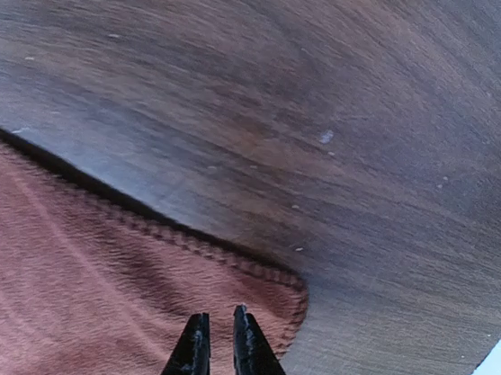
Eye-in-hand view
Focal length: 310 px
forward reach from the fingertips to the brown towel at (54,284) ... 2.2 centimetres
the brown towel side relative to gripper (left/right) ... Left
